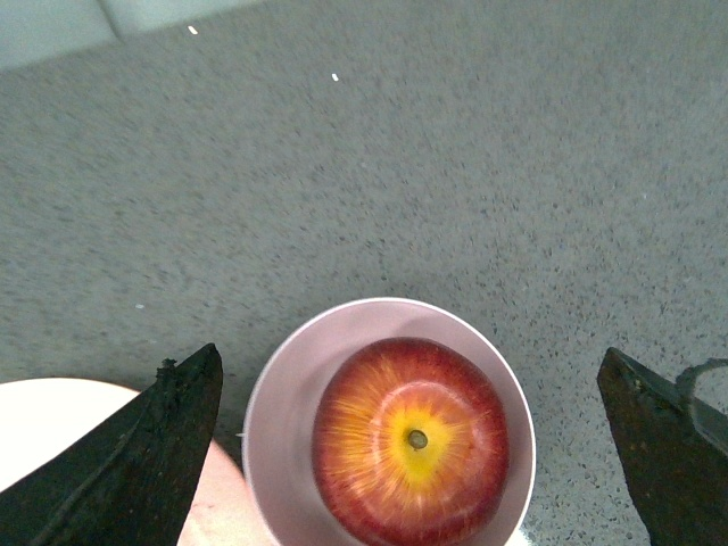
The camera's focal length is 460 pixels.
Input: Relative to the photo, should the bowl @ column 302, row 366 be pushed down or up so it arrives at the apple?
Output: down
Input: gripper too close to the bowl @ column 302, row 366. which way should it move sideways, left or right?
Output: right
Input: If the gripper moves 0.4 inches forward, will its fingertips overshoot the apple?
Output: no
